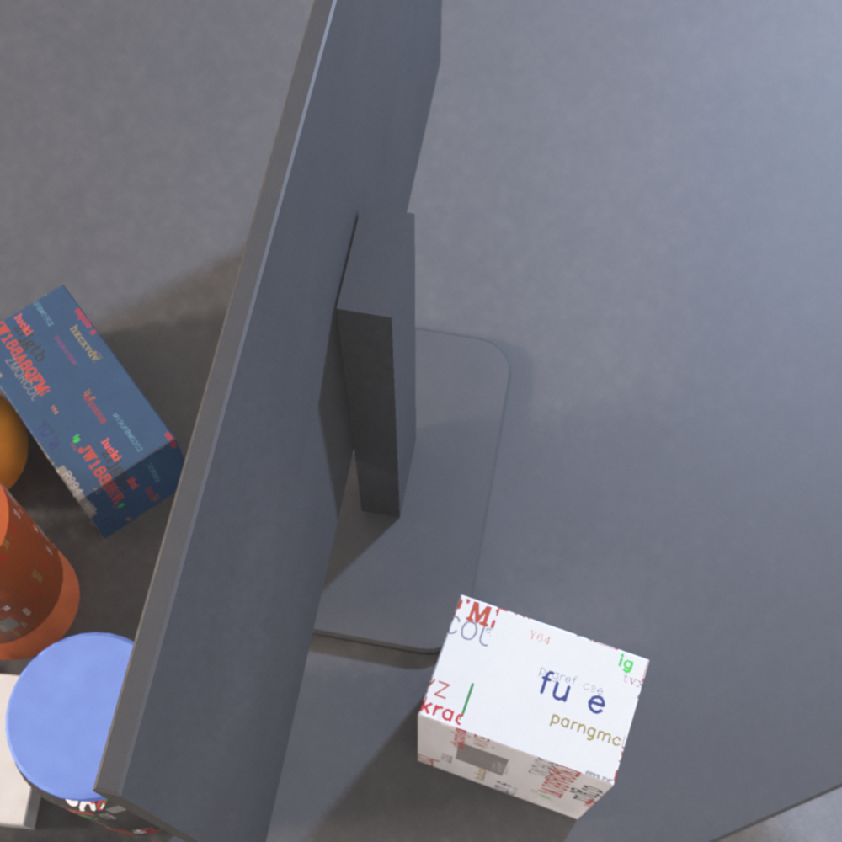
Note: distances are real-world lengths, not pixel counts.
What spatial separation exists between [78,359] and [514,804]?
378 millimetres

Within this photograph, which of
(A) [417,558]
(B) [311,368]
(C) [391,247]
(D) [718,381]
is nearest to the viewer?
(B) [311,368]

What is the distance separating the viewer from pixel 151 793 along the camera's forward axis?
1.227 feet

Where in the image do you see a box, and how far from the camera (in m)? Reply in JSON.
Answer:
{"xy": [87, 412], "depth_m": 0.767}

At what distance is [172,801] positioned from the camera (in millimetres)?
404

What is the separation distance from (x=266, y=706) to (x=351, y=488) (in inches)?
10.40

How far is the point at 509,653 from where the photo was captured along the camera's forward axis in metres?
0.63

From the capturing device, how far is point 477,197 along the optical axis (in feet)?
3.00

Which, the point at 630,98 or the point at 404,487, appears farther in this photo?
the point at 630,98

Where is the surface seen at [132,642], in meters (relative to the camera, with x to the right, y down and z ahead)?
(-0.145, 0.112, 0.635)

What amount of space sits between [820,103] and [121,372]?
0.56 meters

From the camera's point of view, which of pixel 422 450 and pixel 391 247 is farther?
pixel 422 450

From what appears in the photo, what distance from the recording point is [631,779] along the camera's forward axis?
2.465ft

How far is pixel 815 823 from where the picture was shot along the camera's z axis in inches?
63.49

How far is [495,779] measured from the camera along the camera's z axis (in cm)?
71.5

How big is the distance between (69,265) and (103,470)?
20.5 cm

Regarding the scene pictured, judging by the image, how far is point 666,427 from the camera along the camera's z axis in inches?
33.16

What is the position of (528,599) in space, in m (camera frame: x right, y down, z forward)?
(0.068, 0.112, 0.795)
